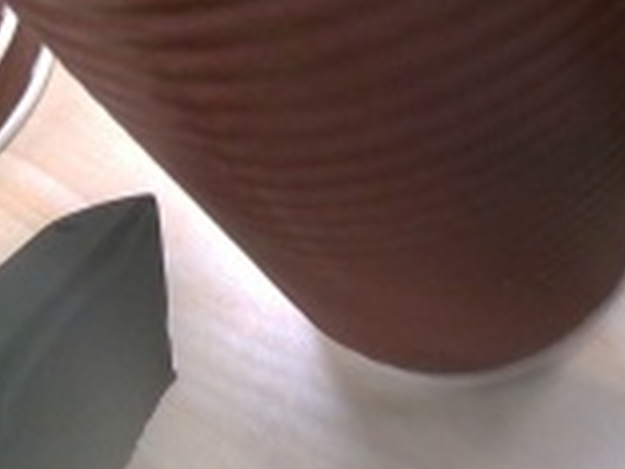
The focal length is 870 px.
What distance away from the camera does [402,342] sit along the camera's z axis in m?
0.126

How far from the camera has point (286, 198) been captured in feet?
0.286

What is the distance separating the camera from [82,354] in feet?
0.264

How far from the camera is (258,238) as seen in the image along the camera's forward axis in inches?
4.04

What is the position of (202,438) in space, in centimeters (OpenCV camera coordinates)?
(-1.7, 3.3, 14.6)

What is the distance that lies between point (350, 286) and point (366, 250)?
0.013 m

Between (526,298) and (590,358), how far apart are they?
29 mm

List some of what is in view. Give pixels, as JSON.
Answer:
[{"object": "cup", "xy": [382, 86]}]

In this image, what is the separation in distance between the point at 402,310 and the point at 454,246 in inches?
0.84

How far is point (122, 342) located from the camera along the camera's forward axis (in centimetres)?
9.0

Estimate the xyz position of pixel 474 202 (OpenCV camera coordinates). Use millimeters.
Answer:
(16, -3, 85)

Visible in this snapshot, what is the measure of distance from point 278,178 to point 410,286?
2.8cm

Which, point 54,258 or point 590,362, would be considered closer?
point 54,258

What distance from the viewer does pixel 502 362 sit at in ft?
0.441

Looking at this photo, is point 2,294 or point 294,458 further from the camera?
point 294,458

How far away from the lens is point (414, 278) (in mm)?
102

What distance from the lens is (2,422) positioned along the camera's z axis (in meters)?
0.066
